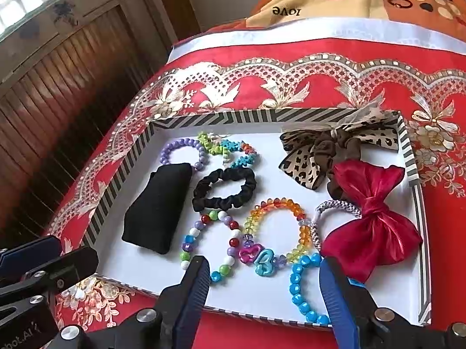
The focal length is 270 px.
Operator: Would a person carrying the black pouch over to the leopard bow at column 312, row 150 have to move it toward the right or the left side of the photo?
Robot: Right.
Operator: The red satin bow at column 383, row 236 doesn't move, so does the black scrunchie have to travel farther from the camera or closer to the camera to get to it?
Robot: Closer.
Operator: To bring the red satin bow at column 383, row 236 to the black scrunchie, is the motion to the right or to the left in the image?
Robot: Left.
